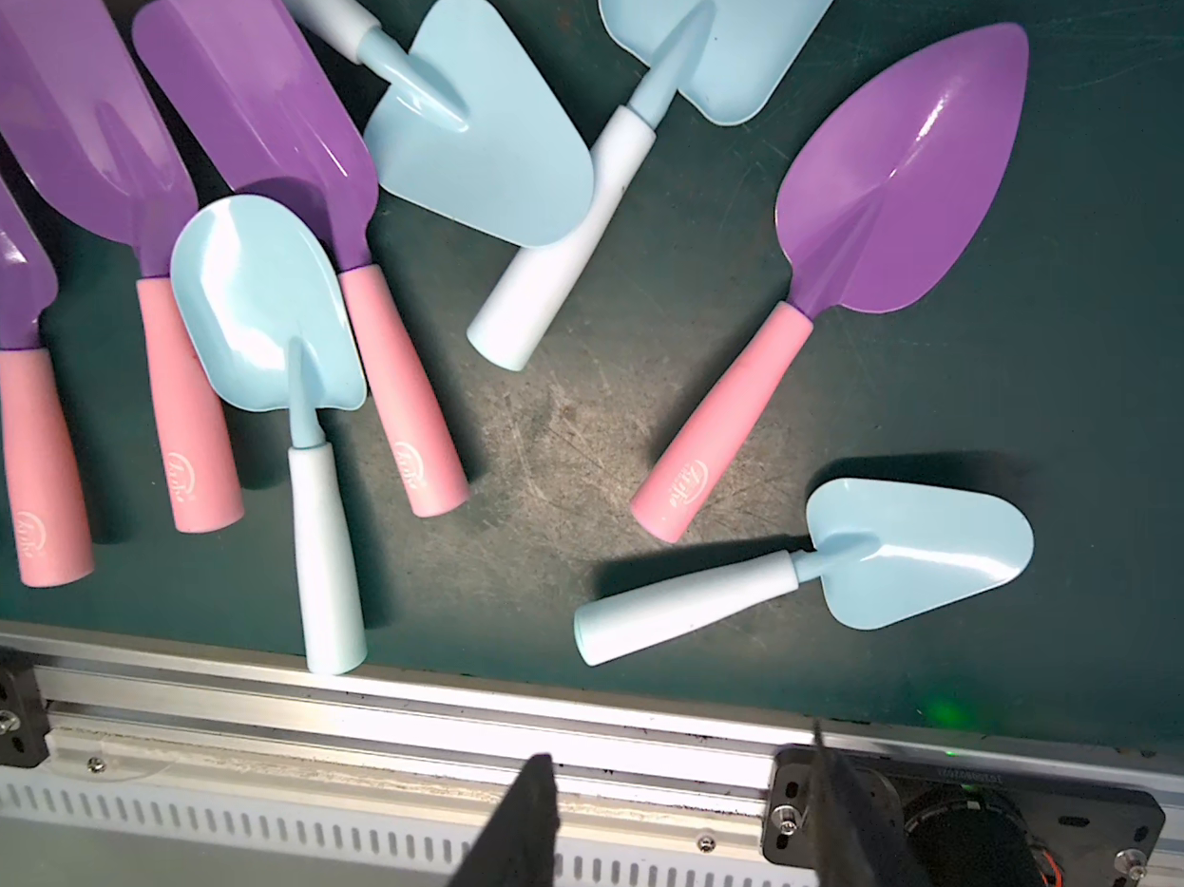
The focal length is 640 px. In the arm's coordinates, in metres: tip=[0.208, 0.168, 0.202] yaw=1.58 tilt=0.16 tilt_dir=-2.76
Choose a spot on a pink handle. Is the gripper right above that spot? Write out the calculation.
Pink handle: at (704, 448)
Spot straight below the gripper: (699, 434)
Offset right in the image ≈ 0.002 m
Offset up in the image ≈ -0.005 m
Image right, in the arm's axes = (cos(yaw), sin(yaw)) = (cos(1.58), sin(1.58)) = (-0.009, 1.000)
Image up, in the arm's axes = (-sin(yaw), cos(yaw)) = (-1.000, -0.009)
Move = offset right × image right + offset up × image up = 0.002 × (-0.009, 1.000) + (-0.005) × (-1.000, -0.009) = (0.005, 0.002) m
Goal = tip + move = (0.208, 0.168) + (0.005, 0.002) = (0.213, 0.170) m
Distance to move = √(0.005² + 0.002²) = 0.005 m
Lined up (within 0.02 m)? 0.005 < 0.02, so yes
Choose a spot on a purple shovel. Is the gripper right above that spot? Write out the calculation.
Purple shovel: at (888, 191)
Spot straight below the gripper: (699, 434)
Offset right in the image ≈ 0.070 m
Offset up in the image ≈ 0.086 m
Image right, in the arm's axes = (cos(yaw), sin(yaw)) = (cos(1.58), sin(1.58)) = (-0.009, 1.000)
Image up, in the arm's axes = (-sin(yaw), cos(yaw)) = (-1.000, -0.009)
Move = offset right × image right + offset up × image up = 0.070 × (-0.009, 1.000) + 0.086 × (-1.000, -0.009) = (-0.087, 0.069) m
Goal = tip + move = (0.208, 0.168) + (-0.087, 0.069) = (0.121, 0.237) m
Distance to move = √((-0.087)² + 0.069²) = 0.111 m
Lined up (within 0.02 m)? 0.111 ≥ 0.02, so no
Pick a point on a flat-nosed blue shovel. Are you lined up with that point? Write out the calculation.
Flat-nosed blue shovel: at (913, 547)
Spot straight below the gripper: (699, 434)
Offset right in the image ≈ 0.095 m
Offset up in the image ≈ -0.051 m
Image right, in the arm's axes = (cos(yaw), sin(yaw)) = (cos(1.58), sin(1.58)) = (-0.009, 1.000)
Image up, in the arm's axes = (-sin(yaw), cos(yaw)) = (-1.000, -0.009)
Move = offset right × image right + offset up × image up = 0.095 × (-0.009, 1.000) + (-0.051) × (-1.000, -0.009) = (0.050, 0.095) m
Goal = tip + move = (0.208, 0.168) + (0.050, 0.095) = (0.258, 0.263) m
Distance to move = √(0.050² + 0.095²) = 0.107 m
Lined up (within 0.02 m)? 0.107 ≥ 0.02, so no
